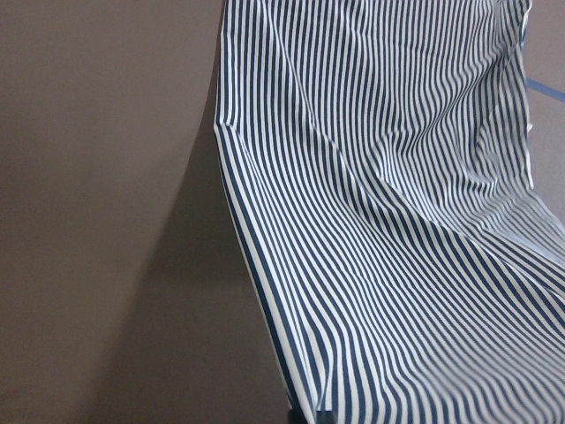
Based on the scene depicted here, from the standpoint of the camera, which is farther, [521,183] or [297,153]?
[521,183]

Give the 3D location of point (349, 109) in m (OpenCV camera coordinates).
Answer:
(0.060, -0.095, 0.371)

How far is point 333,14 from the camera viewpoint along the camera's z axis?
1.220 ft

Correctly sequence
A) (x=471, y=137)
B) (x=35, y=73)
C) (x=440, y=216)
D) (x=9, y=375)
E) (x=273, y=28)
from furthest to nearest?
(x=471, y=137) > (x=440, y=216) > (x=273, y=28) > (x=35, y=73) > (x=9, y=375)

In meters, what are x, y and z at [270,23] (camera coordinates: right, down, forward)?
(-0.011, -0.165, 0.355)

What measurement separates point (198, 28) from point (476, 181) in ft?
0.975

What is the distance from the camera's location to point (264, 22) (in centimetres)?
35.4

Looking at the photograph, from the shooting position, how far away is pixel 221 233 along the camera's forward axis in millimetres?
332

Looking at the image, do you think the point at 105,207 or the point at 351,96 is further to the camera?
the point at 351,96

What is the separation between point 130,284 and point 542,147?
0.434 meters

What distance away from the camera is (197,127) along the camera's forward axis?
1.098 feet

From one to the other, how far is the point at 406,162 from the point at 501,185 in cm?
11.2

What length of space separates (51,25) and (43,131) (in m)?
0.083

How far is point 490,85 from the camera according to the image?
420 mm

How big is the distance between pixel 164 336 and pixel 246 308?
66 millimetres

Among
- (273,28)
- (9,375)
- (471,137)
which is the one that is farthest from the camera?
(471,137)

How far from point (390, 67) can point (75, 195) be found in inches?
11.58

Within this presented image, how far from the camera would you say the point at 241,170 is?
327 mm

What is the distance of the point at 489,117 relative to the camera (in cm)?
41.6

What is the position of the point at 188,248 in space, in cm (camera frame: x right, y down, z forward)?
(-7.4, 2.7, 32.4)

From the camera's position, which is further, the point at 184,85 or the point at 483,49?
the point at 483,49

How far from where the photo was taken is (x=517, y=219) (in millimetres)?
414

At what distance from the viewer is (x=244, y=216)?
0.290m
